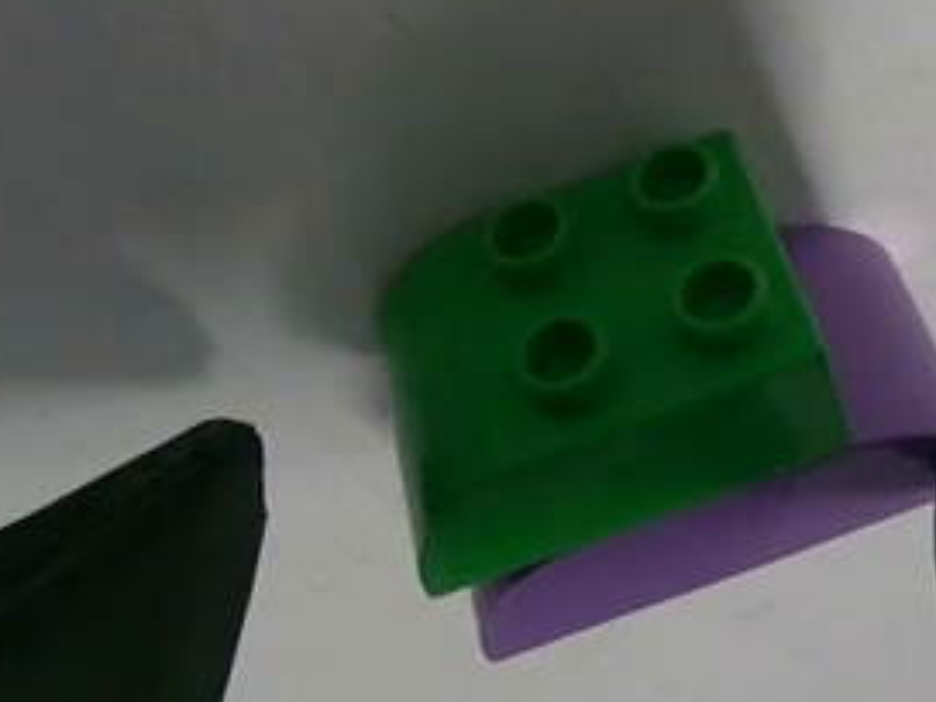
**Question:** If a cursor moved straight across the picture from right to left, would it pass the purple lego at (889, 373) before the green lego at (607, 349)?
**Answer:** yes

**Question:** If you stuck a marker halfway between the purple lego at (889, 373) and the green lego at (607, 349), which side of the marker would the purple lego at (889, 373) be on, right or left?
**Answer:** right

